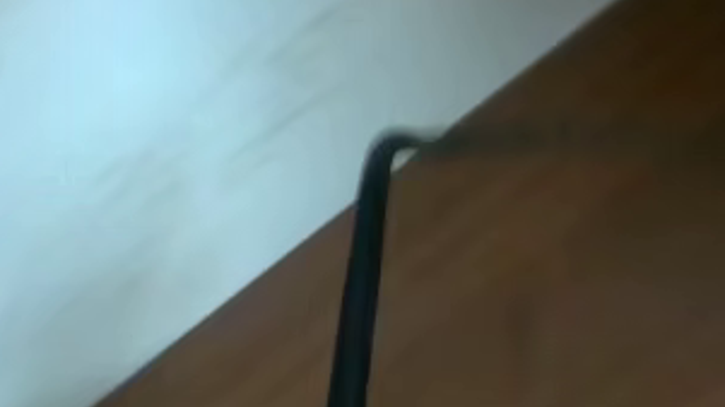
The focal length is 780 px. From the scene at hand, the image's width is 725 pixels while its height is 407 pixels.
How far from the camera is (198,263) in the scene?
0.690 metres

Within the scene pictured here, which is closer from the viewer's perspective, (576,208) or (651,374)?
(651,374)

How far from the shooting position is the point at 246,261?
0.718 meters

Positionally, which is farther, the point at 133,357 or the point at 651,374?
the point at 133,357

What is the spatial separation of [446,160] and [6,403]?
0.458m

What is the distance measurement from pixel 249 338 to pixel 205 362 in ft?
0.162

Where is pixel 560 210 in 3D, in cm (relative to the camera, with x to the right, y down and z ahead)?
(15.9, 0.7, 63.8)

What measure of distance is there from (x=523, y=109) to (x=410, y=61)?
0.393 feet

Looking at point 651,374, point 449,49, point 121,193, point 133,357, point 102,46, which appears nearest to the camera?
point 102,46

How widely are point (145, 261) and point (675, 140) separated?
1.447 ft

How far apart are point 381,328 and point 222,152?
0.196 meters

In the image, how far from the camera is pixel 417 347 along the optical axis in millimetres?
632

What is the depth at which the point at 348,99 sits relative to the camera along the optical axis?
643 mm

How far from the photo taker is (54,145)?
540mm

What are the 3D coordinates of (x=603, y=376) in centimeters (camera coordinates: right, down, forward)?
(17.3, 12.6, 56.1)

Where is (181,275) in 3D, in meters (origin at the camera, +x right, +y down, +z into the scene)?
(-0.161, 0.065, 0.689)

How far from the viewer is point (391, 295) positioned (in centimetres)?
66.6

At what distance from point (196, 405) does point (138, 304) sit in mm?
106

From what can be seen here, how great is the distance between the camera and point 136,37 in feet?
1.698

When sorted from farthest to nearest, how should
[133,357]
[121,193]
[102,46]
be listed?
[133,357], [121,193], [102,46]

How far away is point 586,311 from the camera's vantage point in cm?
58.9

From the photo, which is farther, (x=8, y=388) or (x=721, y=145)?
(x=8, y=388)

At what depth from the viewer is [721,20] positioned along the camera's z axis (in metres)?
0.661
